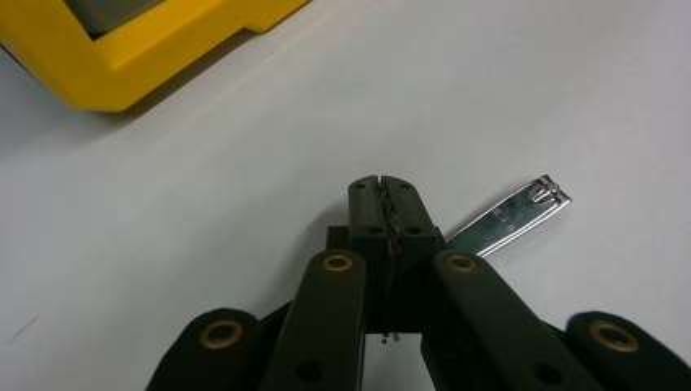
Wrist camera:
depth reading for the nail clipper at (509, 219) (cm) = 11
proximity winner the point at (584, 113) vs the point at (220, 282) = point at (220, 282)
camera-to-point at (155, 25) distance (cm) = 12
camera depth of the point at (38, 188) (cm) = 12
